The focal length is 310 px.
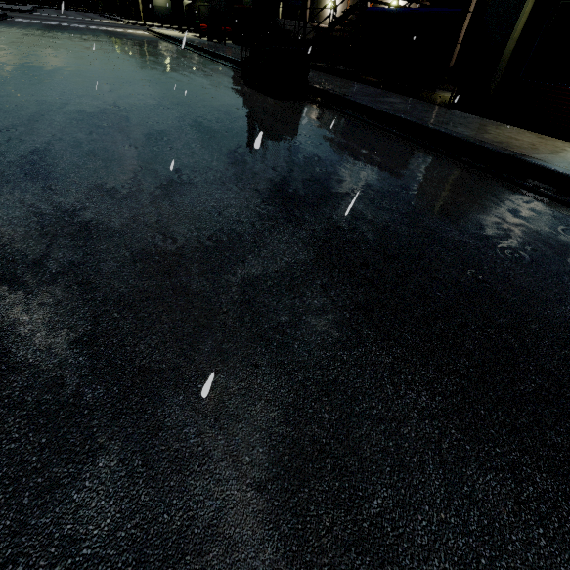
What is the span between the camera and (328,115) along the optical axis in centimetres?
745

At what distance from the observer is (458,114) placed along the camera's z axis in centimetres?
791

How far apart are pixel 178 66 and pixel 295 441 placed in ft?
47.0

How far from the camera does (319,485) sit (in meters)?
1.36

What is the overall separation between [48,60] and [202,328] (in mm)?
12910

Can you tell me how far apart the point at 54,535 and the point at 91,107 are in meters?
6.94

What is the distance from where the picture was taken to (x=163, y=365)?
1.73m

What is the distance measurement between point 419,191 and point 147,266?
11.7 ft

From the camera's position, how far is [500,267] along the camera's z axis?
114 inches

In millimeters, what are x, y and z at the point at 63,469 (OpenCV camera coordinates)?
(-911, 757, 1301)

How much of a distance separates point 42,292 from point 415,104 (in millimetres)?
9833

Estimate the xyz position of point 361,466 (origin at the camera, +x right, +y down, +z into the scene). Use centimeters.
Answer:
(34, 82, 143)

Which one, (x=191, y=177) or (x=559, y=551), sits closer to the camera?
(x=559, y=551)

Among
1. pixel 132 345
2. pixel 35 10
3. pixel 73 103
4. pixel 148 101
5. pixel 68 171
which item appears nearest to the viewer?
pixel 132 345

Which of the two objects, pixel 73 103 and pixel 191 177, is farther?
pixel 73 103

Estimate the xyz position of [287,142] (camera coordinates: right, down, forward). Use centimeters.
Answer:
(5, -247, 534)

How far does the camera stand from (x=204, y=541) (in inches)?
46.4

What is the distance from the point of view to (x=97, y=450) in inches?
54.0

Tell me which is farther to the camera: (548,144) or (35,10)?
(35,10)

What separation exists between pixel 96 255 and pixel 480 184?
5094 millimetres

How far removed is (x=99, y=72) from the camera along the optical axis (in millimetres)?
8886

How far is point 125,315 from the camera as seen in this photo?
1.97 metres

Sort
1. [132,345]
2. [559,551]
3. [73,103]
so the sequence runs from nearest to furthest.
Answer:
[559,551] < [132,345] < [73,103]
